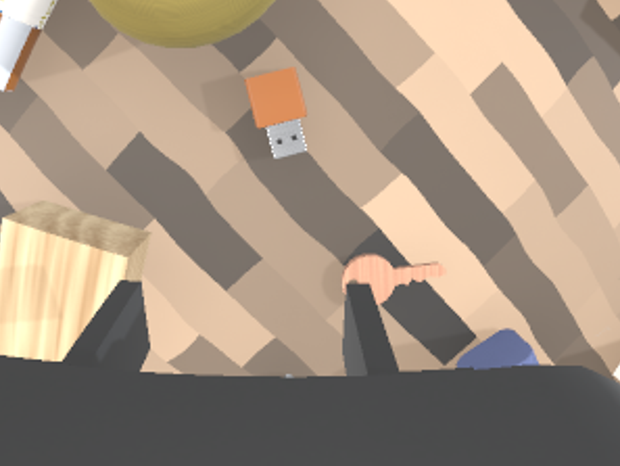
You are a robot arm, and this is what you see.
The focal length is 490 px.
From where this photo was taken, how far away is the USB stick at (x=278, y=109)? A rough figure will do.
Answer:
16 cm
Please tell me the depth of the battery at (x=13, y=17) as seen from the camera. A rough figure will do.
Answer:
13 cm
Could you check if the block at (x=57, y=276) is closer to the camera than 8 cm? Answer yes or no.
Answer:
no
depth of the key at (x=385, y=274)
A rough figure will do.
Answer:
19 cm
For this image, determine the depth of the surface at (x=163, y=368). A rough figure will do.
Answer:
19 cm
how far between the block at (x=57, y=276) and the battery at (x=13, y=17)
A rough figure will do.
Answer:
9 cm
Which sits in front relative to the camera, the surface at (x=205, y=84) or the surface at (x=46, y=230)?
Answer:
the surface at (x=46, y=230)
